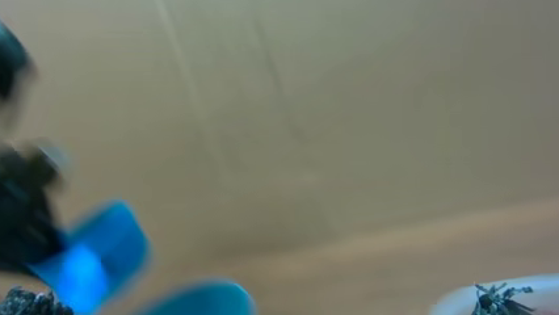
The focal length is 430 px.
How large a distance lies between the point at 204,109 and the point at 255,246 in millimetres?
246

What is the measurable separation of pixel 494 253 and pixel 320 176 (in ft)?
0.839

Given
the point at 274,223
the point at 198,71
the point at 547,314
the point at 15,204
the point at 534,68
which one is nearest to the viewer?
the point at 15,204

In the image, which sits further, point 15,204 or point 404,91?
point 404,91

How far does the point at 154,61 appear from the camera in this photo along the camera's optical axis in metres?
0.672

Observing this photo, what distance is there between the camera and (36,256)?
0.317 m

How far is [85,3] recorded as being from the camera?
2.205 feet

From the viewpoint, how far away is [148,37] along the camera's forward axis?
0.662m

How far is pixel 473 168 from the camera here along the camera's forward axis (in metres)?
0.597

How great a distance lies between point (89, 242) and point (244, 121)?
14.26 inches

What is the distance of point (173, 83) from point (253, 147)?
0.538 feet

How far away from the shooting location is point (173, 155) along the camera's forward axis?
28.11 inches

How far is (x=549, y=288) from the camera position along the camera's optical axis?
1.090 ft

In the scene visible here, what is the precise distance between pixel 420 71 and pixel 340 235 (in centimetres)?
27.6

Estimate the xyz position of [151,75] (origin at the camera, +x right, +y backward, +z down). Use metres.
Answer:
(-0.207, -0.681, -0.132)

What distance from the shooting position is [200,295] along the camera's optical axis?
18.08 inches

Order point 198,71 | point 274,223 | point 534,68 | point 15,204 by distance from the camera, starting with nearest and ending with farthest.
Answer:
point 15,204 → point 534,68 → point 198,71 → point 274,223

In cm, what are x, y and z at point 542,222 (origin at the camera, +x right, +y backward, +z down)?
(33.0, -54.2, 8.2)

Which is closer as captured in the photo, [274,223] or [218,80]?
[218,80]

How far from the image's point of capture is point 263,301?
0.607 meters

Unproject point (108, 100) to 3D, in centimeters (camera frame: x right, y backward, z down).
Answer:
(-29.3, -71.6, -9.7)

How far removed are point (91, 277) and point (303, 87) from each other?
401 mm

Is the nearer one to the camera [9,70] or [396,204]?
[9,70]
